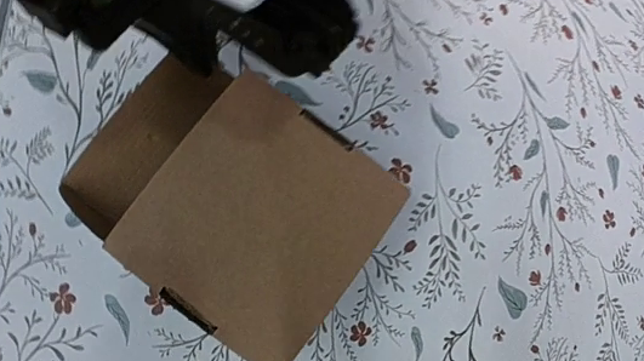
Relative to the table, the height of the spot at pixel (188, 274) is 6 cm.
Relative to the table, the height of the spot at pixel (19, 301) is 0 cm.
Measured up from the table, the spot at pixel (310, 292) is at 6 cm.
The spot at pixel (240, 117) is 6 cm above the table.
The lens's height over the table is 25 cm.
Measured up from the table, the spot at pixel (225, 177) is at 6 cm.
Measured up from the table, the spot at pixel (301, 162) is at 6 cm.
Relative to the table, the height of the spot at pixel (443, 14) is 0 cm.
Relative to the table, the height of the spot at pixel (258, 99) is 6 cm.
